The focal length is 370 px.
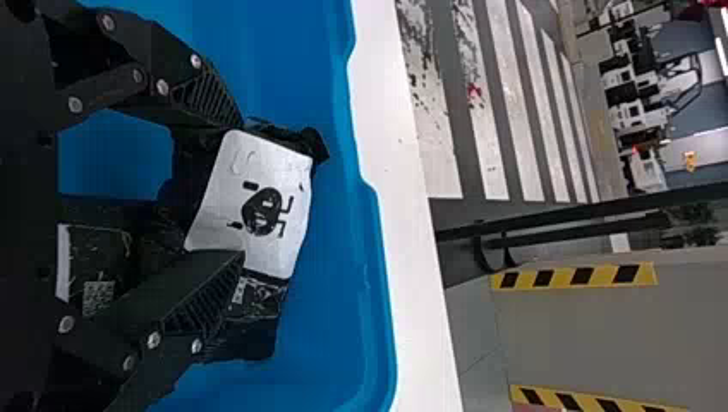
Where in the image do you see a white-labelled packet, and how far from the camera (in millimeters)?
[265, 206], 170 millimeters

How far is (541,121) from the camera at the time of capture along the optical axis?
3699mm

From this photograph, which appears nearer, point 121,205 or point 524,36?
point 121,205

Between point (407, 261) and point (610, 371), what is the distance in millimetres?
1954

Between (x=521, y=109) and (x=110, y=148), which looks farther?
(x=521, y=109)

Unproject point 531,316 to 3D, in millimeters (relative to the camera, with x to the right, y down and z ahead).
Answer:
(877, 607, 2005)

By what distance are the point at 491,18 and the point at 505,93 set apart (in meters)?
0.695

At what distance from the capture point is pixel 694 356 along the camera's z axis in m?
1.576

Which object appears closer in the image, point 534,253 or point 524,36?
point 534,253

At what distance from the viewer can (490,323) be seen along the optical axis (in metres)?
2.072

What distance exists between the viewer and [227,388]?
19.5 centimetres

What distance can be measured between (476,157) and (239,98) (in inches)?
89.73

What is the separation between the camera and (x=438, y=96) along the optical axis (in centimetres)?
213.0

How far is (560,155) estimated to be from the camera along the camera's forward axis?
398.8 centimetres

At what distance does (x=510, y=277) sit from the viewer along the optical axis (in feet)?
6.981

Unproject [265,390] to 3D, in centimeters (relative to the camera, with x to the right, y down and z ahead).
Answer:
(-5.4, 9.6, 19.2)

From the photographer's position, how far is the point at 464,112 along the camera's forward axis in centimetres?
236.1

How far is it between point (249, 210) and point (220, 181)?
0.059 ft
